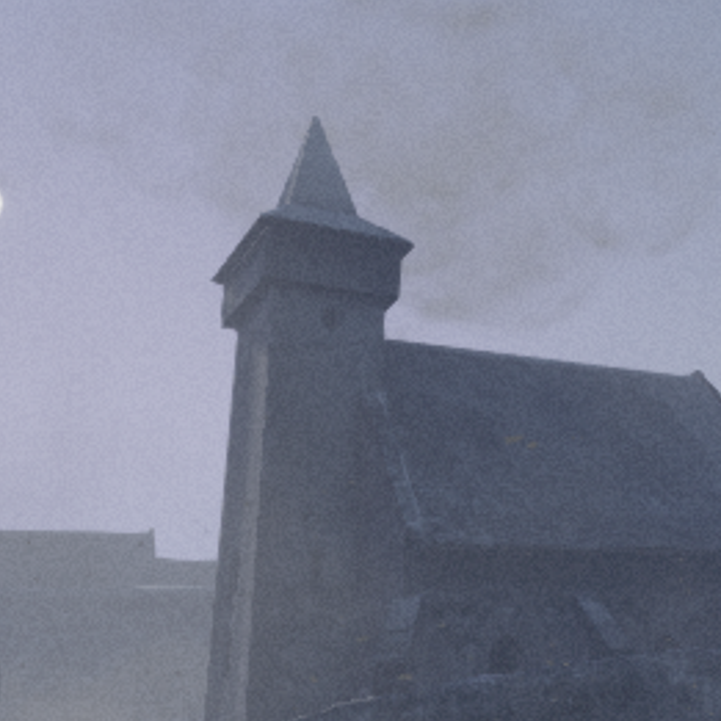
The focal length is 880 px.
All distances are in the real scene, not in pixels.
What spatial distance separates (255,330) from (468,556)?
26.9 feet

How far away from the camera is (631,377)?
2855 centimetres

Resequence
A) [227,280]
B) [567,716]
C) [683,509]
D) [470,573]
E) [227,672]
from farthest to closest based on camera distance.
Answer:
[227,280], [683,509], [227,672], [470,573], [567,716]

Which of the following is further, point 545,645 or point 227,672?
point 227,672

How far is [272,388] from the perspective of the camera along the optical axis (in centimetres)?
2234

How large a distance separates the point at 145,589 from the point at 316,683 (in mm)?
26983

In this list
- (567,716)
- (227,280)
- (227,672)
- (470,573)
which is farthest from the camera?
(227,280)

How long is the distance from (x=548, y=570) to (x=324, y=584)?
5046 millimetres

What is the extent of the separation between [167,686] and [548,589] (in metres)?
24.8

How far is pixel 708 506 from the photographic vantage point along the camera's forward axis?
78.5ft

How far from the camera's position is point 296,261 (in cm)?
2336

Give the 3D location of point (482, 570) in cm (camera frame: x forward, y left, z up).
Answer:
(2020, -282, -447)

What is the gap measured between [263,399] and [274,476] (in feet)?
6.15

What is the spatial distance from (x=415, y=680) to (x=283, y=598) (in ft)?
12.7

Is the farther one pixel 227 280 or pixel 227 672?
pixel 227 280

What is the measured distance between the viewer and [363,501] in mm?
22193

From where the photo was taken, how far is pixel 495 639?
19866 millimetres

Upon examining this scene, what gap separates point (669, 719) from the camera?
15.9 metres

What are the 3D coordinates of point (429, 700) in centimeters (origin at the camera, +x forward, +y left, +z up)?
(1502, -124, -520)

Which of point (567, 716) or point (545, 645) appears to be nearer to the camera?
point (567, 716)

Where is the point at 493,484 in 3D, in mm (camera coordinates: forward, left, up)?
(21938, -3350, -2921)

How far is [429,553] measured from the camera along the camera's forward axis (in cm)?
1988

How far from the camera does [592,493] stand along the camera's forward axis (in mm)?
22856
